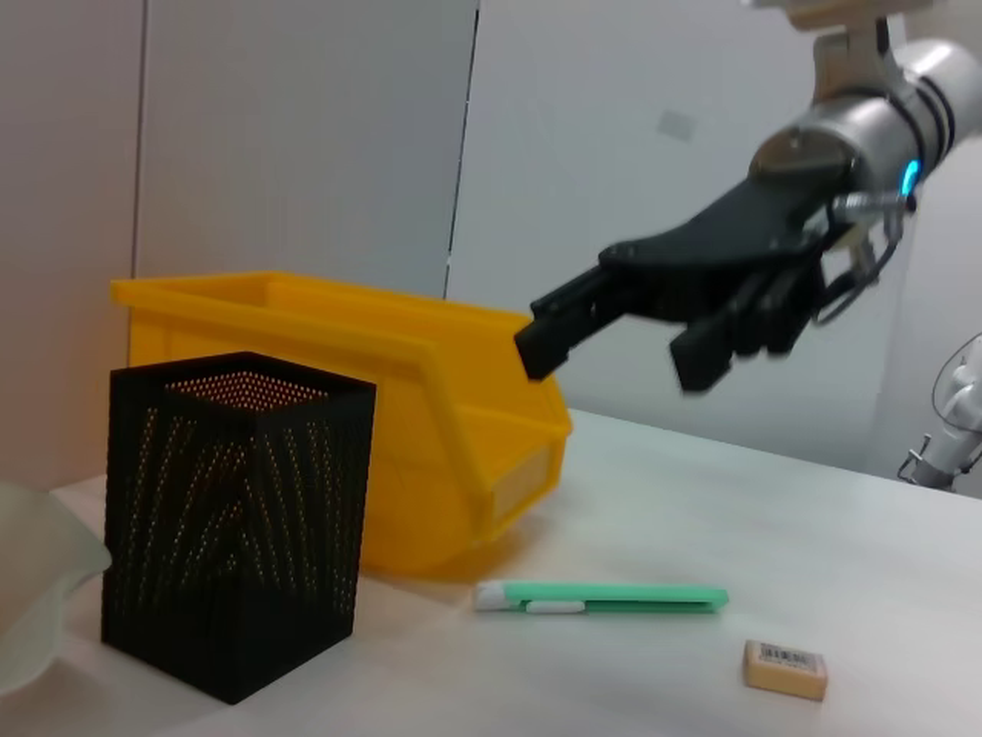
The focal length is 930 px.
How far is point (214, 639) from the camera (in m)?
0.340
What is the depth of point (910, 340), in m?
2.303
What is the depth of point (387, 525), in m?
0.454
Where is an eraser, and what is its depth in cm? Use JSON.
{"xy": [786, 668], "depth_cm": 39.0}
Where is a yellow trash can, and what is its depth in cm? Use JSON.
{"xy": [402, 446], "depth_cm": 43.9}
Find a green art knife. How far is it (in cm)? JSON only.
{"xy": [602, 596], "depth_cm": 43.9}
